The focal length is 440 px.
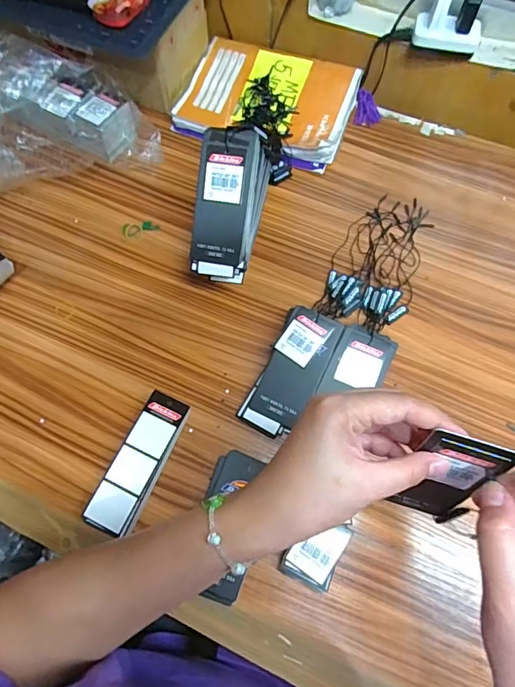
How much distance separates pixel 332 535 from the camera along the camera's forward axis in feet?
1.218

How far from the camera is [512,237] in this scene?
49.3cm

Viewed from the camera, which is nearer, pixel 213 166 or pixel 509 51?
pixel 213 166

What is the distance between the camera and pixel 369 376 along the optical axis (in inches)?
16.38

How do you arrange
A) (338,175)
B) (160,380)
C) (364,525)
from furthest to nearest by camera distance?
(338,175) → (160,380) → (364,525)

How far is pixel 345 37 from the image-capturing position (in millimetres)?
538

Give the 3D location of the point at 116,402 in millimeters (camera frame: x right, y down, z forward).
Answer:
(-134, 56, 424)

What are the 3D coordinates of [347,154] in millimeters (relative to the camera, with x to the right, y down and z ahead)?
(111, -231, 544)

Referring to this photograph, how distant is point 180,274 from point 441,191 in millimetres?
321

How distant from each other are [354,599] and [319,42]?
61.5 cm

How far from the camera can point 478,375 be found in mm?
436

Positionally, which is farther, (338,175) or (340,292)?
(338,175)

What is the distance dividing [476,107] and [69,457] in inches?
23.79

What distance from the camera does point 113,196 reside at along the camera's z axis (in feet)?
1.777

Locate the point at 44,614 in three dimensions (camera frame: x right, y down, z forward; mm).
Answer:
(-124, 157, 258)

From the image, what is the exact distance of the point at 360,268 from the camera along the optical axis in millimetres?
476

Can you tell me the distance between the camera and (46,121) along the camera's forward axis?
0.512 meters

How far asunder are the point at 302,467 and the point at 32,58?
506 millimetres

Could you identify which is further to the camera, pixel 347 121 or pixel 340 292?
pixel 347 121

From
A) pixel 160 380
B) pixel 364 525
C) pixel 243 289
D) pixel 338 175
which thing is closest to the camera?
pixel 364 525

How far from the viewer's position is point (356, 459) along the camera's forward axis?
0.246 m

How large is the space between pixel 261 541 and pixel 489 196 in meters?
0.473

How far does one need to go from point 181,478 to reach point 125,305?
18.7 cm
